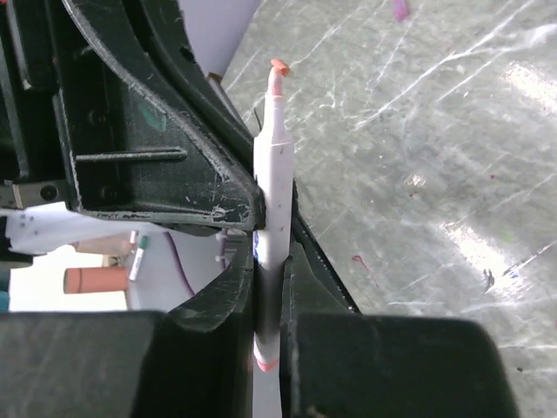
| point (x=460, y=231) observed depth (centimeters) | 27.2 |
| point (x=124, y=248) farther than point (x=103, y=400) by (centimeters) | 80.6 |
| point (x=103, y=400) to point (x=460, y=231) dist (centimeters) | 28.9 |
